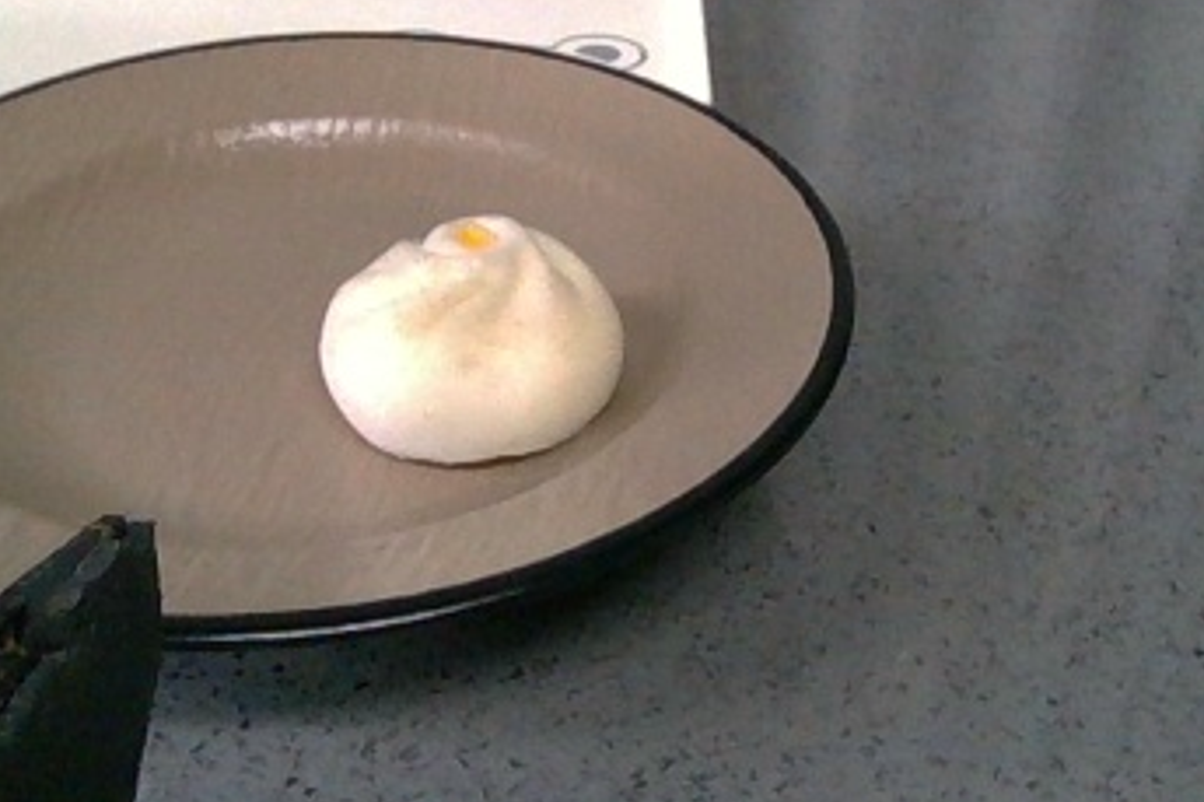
teleop here, will the creamy-white bun at pixel (477, 344) fit between the pads at 4 inches open? (yes/no)
Yes.
Which object, the tan-brown plate at pixel (40, 327) or the creamy-white bun at pixel (477, 344), has more distance to the camera?
tan-brown plate
Any idea how far the tan-brown plate at pixel (40, 327) is from the creamy-white bun at pixel (477, 344)? In inches, please. Just the number.
4.3
